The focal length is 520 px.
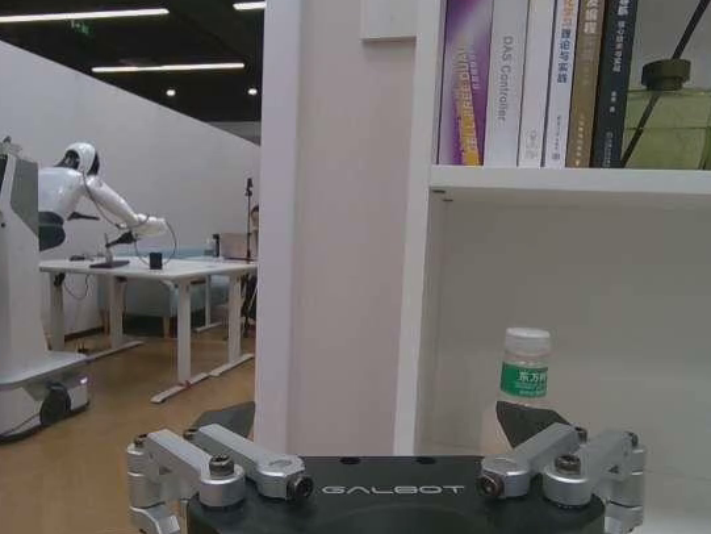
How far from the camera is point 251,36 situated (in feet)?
20.441

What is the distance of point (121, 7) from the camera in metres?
6.236

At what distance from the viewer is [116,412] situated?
2.752 m

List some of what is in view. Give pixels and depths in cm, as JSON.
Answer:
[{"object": "green-labelled bottle", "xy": [526, 363], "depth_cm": 45.6}]

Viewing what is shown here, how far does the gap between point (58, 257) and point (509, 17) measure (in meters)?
4.160

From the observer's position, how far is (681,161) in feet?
1.659

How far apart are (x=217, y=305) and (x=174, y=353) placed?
3.971ft

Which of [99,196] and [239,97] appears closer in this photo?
[99,196]

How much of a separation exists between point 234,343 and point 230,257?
117.9cm

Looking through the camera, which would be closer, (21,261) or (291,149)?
(291,149)

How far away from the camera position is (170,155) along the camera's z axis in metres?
5.369

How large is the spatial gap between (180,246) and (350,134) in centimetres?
507.8

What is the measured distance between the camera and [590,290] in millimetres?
647

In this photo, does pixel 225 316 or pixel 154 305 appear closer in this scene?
pixel 154 305

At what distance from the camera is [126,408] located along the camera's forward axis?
2804 mm

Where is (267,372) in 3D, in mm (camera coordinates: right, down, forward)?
(-131, 157, 757)

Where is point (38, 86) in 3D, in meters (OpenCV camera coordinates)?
(-2.396, -1.366, 3.919)

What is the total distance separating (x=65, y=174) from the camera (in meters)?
2.688
